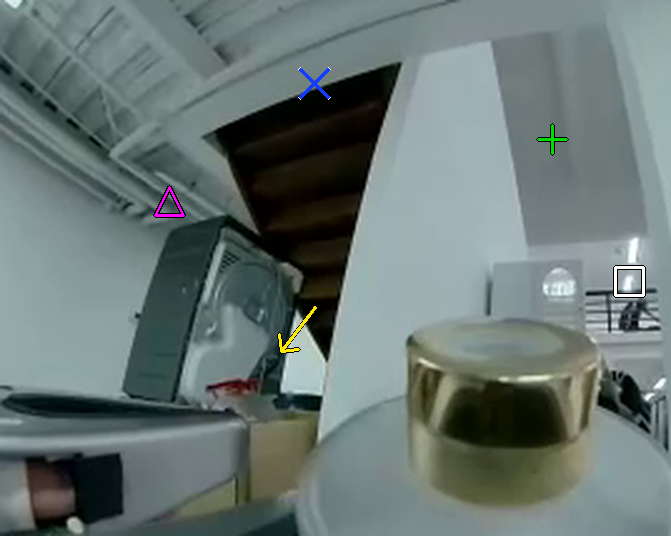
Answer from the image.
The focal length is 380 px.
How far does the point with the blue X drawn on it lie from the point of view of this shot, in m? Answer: 1.86 m.
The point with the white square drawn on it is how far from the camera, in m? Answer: I'd estimate 5.10 m.
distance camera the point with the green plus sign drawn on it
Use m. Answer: Close to 4.86 m.
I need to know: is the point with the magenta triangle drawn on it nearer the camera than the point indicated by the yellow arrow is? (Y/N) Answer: N
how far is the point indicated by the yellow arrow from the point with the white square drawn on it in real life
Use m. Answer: I get 6.04 m.
